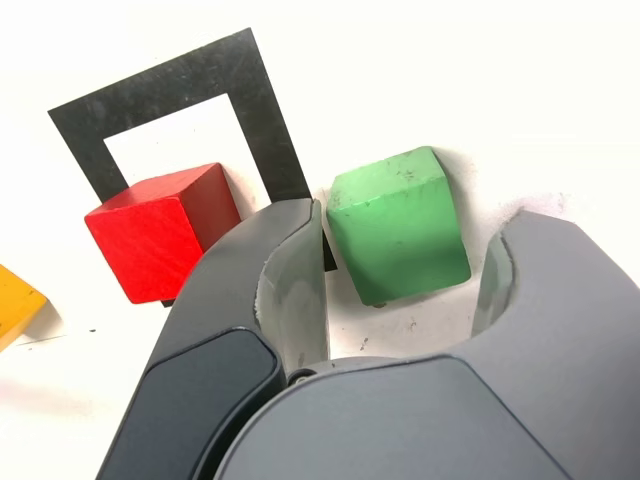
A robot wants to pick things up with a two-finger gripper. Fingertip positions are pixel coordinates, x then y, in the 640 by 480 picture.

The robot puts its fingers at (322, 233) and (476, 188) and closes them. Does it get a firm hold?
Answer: Yes

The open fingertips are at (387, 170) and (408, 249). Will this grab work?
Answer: No

